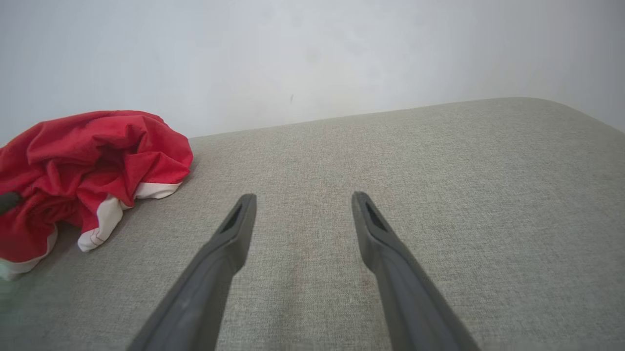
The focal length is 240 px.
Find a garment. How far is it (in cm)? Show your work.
Location: (88, 165)
Opposite edges: (60, 118), (105, 241)
Apparent size = sqrt((105 - 60)^2 + (241 - 118)^2) = 131 px
Physical size: about 11.8 cm
Distance from the camera = focal length * physical size / apparent size = 240 * 11.8 / 131 = 21.6 cm
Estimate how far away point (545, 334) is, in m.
0.121
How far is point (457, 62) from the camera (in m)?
0.473
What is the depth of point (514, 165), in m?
0.223
